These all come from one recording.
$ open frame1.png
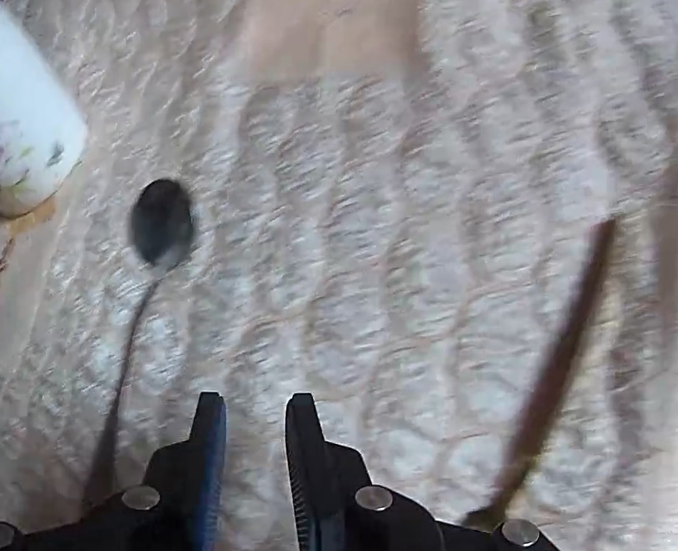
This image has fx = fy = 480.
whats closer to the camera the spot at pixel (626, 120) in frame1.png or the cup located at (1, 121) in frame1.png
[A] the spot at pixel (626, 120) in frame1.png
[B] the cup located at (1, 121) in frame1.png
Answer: [A] the spot at pixel (626, 120) in frame1.png
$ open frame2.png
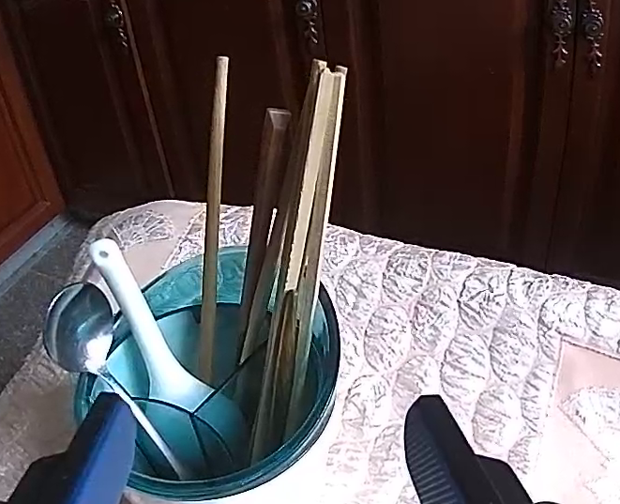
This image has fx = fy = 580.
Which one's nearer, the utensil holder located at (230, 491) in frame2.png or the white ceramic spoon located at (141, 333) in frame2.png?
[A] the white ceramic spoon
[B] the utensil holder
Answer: [B] the utensil holder
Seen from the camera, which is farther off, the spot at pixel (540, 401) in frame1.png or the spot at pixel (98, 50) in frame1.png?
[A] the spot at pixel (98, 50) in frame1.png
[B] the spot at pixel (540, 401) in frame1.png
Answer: [A] the spot at pixel (98, 50) in frame1.png
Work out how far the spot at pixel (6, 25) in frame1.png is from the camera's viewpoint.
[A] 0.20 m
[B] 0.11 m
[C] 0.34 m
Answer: [A] 0.20 m
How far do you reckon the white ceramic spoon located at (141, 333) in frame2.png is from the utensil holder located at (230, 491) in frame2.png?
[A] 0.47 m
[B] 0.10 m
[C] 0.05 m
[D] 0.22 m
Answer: [B] 0.10 m
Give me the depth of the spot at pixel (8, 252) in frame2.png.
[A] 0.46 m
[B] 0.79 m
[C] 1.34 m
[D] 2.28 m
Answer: [C] 1.34 m
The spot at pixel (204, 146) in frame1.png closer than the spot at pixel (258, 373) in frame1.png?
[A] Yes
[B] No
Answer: [B] No
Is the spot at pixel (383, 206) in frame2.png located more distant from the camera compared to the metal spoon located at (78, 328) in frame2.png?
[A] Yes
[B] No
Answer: [A] Yes
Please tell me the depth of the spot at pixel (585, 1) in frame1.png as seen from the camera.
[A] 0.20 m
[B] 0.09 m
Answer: [A] 0.20 m
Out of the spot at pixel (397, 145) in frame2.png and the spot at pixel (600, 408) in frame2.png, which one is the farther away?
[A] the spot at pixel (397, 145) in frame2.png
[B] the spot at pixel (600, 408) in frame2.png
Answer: [A] the spot at pixel (397, 145) in frame2.png
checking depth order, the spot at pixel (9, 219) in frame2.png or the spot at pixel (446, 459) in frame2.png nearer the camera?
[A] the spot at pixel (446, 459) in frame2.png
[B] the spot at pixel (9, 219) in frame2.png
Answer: [A] the spot at pixel (446, 459) in frame2.png
